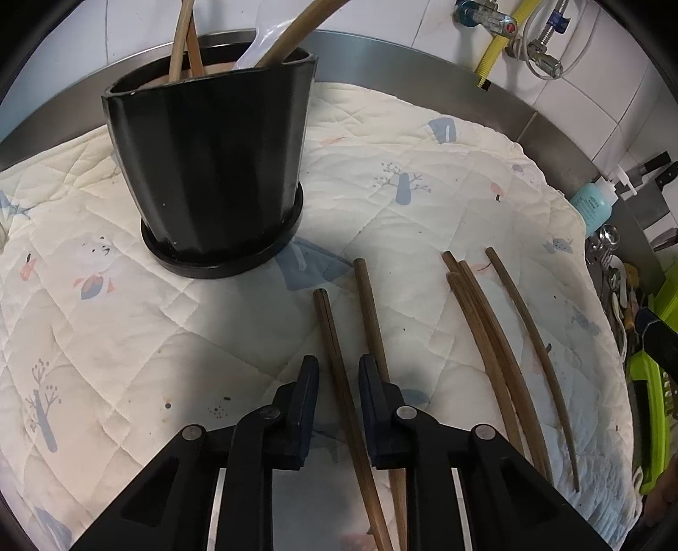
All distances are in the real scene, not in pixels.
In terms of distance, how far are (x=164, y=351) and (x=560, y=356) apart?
11.38 inches

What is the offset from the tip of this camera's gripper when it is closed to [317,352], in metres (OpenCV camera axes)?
(-0.011, -0.005, 0.001)

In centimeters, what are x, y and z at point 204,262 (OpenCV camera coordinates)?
(-7.4, -1.7, 12.9)

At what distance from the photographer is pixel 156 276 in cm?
13.0

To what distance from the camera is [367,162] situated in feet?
0.720

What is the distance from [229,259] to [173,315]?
0.045 metres

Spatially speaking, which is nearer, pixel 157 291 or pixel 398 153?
pixel 157 291

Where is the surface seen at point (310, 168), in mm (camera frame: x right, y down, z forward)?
(-24, -105, 200)

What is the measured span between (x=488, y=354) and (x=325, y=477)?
0.404 feet

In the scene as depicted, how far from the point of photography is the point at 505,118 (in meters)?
0.305

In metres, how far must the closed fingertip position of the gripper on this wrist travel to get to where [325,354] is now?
0.008

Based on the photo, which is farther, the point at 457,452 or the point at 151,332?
the point at 151,332

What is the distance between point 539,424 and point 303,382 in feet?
0.543

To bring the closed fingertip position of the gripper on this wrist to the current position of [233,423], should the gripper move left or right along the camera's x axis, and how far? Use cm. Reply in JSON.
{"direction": "left", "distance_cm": 5.0}

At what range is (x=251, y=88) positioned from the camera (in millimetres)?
62

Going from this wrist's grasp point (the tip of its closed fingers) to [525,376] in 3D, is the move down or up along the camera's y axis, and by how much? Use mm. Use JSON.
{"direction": "down", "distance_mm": 25}

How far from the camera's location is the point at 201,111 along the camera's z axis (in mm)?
60

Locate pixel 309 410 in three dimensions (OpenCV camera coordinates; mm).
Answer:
(-11, 44, 91)

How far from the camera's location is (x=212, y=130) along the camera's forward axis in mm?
69

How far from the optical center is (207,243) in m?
0.119

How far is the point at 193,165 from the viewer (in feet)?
0.257

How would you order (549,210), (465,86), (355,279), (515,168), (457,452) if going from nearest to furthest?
(457,452)
(355,279)
(465,86)
(549,210)
(515,168)

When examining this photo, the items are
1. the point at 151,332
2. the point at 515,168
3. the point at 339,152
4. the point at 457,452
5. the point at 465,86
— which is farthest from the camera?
the point at 515,168

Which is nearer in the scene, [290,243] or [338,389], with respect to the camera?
[338,389]

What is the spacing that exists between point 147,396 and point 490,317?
215 mm

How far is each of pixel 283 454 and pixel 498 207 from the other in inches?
11.63

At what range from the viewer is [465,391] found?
136 mm
